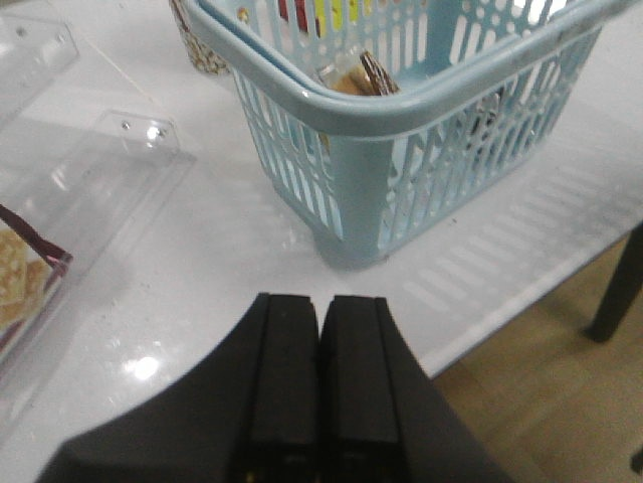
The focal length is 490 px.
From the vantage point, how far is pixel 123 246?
1.485 feet

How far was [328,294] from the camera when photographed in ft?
1.337

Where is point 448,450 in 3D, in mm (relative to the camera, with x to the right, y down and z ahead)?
(17, 32, 69)

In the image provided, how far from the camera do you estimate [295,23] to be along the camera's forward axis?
44.3 cm

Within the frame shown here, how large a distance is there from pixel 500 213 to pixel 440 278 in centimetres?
9.4

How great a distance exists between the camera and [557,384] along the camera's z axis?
3.602 ft

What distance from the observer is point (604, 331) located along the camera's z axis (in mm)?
1115

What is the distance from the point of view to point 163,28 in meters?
0.705

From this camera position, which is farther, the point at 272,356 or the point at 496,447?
the point at 496,447

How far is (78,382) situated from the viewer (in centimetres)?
37.0

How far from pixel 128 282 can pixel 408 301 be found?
0.239 metres

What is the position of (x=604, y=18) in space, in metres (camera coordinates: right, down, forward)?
(0.186, -0.132, 0.327)

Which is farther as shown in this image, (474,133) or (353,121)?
(474,133)

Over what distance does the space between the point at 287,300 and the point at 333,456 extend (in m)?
0.043

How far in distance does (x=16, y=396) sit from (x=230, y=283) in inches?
6.86

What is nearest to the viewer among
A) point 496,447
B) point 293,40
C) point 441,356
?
point 441,356

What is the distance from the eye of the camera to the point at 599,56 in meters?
0.606
